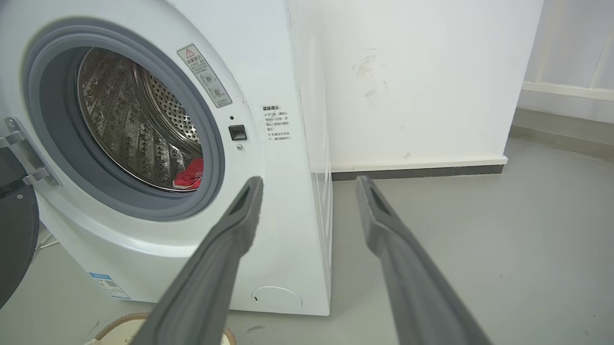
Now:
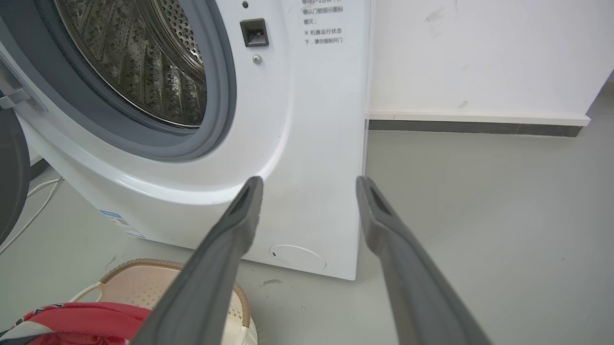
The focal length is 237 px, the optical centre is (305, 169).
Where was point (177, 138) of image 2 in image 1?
[172, 201]
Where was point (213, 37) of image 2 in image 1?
[209, 134]
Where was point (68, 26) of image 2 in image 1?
[85, 118]
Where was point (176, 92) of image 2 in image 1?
[165, 161]
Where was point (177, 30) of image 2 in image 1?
[168, 111]
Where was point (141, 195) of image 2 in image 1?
[136, 253]
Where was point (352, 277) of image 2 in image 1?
[326, 312]
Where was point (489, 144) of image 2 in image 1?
[433, 186]
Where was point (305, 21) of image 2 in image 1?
[268, 129]
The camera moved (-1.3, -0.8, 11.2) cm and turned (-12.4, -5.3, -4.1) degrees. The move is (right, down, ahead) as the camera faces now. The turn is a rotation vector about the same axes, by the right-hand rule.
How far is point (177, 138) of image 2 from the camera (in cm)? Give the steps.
Match in image 1: (172, 201)
Lens distortion: small
Without the rotation = (172, 201) rotated by (12.4, 5.3, 4.1) degrees = (200, 141)
Shift in x = 200 - 177 = 23 px
Pixels from centre = 200 - 305 = -105 px
Depth = (focal length * move right - pixels from centre * move ahead) / shift = (237 * (-1.3) - (-105) * 11.2) / 23 = (-308.1 - (-1176)) / 23 = 867.9 / 23 = 37.7 cm
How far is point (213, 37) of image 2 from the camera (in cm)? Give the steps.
Match in image 1: (209, 134)
Lens distortion: small
Without the rotation = (209, 134) rotated by (12.4, 5.3, 4.1) degrees = (233, 75)
Shift in y = 75 - 37 = 38 px
Pixels from centre = 75 - 169 = -94 px
Depth = (focal length * move down - pixels from centre * move ahead) / shift = (237 * (-0.8) - (-94) * 11.2) / 38 = (-189.6 - (-1052.8)) / 38 = 863.2 / 38 = 22.7 cm
